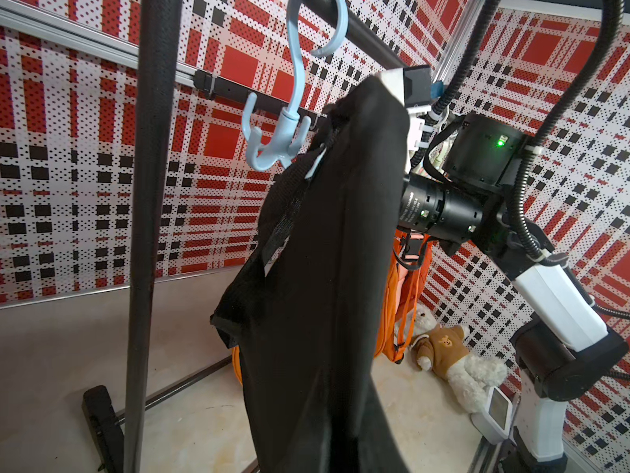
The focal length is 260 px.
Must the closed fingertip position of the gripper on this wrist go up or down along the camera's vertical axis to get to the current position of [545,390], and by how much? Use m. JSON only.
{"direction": "down", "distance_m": 0.157}

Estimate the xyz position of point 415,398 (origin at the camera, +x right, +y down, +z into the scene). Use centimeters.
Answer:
(25.6, 38.1, 64.9)

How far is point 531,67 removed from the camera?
0.707 m

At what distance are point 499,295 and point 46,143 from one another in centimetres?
111.3

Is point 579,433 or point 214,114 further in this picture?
point 579,433

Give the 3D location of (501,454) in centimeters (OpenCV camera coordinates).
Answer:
(43.8, 47.7, 58.5)

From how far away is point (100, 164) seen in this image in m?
0.514

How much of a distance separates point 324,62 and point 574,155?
70.4cm

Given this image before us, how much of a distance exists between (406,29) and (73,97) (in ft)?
2.493

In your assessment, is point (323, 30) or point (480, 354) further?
point (480, 354)

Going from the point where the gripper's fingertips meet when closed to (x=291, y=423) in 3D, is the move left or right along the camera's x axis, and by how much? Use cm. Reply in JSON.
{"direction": "left", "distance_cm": 1.9}

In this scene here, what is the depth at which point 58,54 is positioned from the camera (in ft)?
1.329

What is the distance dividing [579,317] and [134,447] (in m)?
0.535

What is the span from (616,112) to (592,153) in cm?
9.6

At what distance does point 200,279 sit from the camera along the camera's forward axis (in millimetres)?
738

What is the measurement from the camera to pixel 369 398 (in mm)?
66

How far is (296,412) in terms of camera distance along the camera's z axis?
11.6 centimetres

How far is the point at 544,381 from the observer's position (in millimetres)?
349

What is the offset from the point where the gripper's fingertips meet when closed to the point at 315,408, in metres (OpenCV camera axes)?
(-0.009, -0.009, -0.029)

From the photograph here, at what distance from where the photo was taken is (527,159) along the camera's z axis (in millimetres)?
232

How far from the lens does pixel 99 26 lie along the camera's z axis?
40.8cm

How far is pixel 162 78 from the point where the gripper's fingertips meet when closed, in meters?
0.157

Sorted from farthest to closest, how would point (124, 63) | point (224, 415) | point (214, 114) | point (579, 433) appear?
point (579, 433)
point (214, 114)
point (224, 415)
point (124, 63)

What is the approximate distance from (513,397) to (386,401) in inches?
19.09

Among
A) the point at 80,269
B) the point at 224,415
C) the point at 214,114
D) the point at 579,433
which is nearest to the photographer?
the point at 224,415

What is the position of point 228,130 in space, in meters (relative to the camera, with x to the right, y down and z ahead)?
(-0.186, -0.220, 0.607)

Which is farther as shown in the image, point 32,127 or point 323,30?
point 323,30
